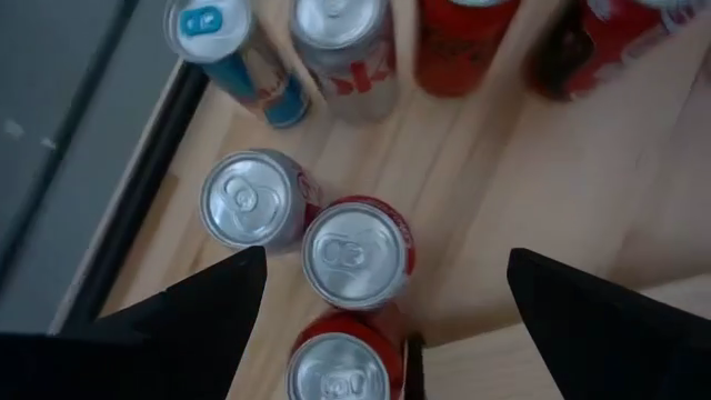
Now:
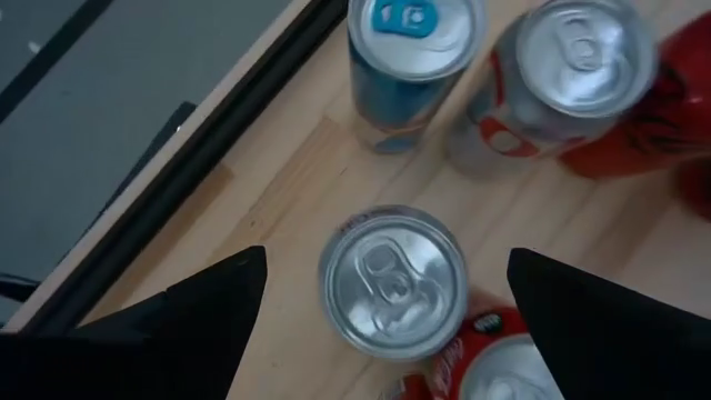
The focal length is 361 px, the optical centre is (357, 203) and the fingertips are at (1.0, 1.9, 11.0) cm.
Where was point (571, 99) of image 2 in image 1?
[340, 37]
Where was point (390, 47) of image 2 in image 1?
[202, 43]
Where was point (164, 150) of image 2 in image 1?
[123, 175]
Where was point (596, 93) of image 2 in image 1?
[354, 27]
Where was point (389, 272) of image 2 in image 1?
[239, 190]
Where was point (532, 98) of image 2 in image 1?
[315, 46]
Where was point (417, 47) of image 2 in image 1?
[218, 37]
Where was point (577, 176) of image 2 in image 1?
[447, 98]
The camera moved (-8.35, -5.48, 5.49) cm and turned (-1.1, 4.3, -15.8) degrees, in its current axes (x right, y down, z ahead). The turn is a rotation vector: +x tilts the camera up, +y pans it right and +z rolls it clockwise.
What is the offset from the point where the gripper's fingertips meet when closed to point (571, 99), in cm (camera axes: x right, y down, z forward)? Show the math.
Match in image 1: (340, 37)
Lens distortion: small
Without the rotation = (340, 37) rotated by (1.1, -4.3, 15.8) degrees = (360, 26)
Parallax in x = 360 − 571 = -211 px
Pixels from centre = 360 − 357 = 3 px
Depth = (focal length × move right − pixels from centre × move ahead) / parallax = (361 × (-8.35) − 3 × 5.49) / (-211) = (-3014.35 − 16.47) / (-211) = -3030.82 / (-211) = 14.4 cm
Right of the camera = (x − centre x) × depth / focal length = (571 − 357) × 14.4 / 361 = 8.5 cm
Down from the camera = (y − centre y) × depth / focal length = (99 − 203) × 14.4 / 361 = -4.1 cm
From the fingertips = (right, down, depth) − fingertips = (8.5, -4.1, 14.4) − (1.0, 1.9, 11.0) = (7.5, -6.0, 3.4) cm
If I closed now, would that point be between the fingertips? no
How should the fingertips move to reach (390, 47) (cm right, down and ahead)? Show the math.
Match in image 1: (202, 43)
Lens distortion: small
Without the rotation = (202, 43) rotated by (1.1, -4.3, 15.8) degrees = (221, -12)
Parallax in x = 221 − 390 = -169 px
Pixels from centre = 221 − 357 = -136 px
Depth = (focal length × move right − pixels from centre × move ahead) / parallax = (361 × (-8.35) − (-136) × 5.49) / (-169) = (-3014.35 − (-746.64)) / (-169) = -2267.71 / (-169) = 13.4 cm
Right of the camera = (x − centre x) × depth / focal length = (390 − 357) × 13.4 / 361 = 1.2 cm
Down from the camera = (y − centre y) × depth / focal length = (47 − 203) × 13.4 / 361 = -5.8 cm
From the fingertips = (right, down, depth) − fingertips = (1.2, -5.8, 13.4) − (1.0, 1.9, 11.0) = (0.2, -7.7, 2.4) cm
If I closed now, would that point be between the fingertips? no
